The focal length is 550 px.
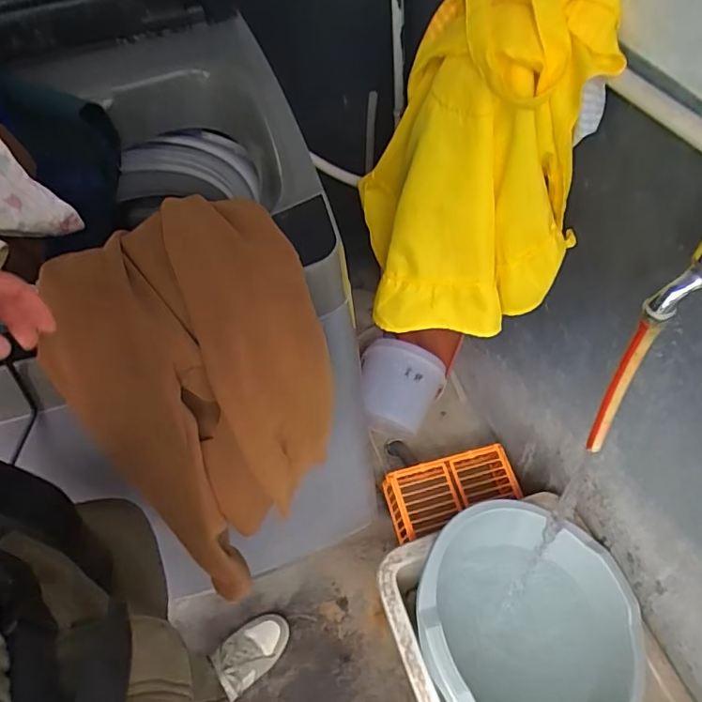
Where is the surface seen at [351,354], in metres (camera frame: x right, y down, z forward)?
(0.001, 0.005, 0.834)

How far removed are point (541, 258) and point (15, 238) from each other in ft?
2.045

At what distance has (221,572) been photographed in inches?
25.39

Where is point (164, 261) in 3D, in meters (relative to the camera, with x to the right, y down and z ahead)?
(-0.160, -0.077, 0.475)

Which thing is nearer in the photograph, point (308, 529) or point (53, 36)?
point (53, 36)

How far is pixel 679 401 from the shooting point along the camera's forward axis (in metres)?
0.679

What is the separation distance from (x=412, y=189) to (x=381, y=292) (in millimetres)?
155

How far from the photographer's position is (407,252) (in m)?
0.754

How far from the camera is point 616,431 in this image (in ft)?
2.708

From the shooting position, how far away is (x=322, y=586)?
116.9 cm

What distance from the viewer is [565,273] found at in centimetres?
79.7

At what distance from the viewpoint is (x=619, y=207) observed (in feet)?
2.192

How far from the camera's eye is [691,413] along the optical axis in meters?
0.663

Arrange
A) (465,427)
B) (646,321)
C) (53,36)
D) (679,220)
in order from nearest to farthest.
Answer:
1. (646,321)
2. (679,220)
3. (53,36)
4. (465,427)

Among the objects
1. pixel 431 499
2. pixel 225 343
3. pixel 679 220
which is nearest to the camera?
pixel 225 343

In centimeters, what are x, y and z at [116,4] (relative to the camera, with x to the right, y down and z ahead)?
(-33.2, -49.2, 78.4)

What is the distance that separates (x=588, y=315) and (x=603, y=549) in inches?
17.71

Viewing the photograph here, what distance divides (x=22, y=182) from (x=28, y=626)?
1.591 feet

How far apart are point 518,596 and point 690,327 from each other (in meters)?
0.587

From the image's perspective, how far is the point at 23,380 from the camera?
19.09 inches

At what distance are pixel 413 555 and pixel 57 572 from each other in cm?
76.0

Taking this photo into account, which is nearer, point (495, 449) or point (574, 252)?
point (574, 252)
